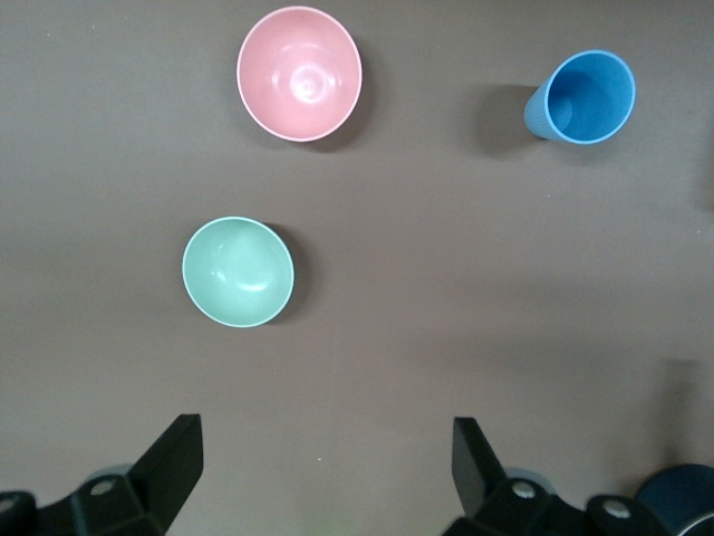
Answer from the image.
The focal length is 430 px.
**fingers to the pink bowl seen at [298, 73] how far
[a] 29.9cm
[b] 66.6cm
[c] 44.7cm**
c

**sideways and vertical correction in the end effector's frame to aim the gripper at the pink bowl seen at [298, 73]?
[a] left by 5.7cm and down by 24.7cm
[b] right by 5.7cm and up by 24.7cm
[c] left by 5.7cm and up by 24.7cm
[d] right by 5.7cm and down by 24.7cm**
c

